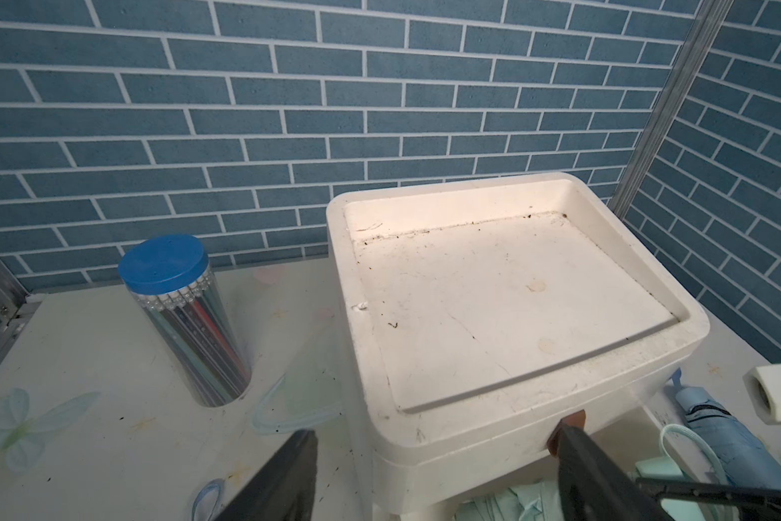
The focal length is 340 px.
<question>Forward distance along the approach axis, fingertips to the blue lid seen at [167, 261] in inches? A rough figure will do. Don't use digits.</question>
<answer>Eight inches.</answer>
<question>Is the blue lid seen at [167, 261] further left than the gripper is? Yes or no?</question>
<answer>Yes.</answer>
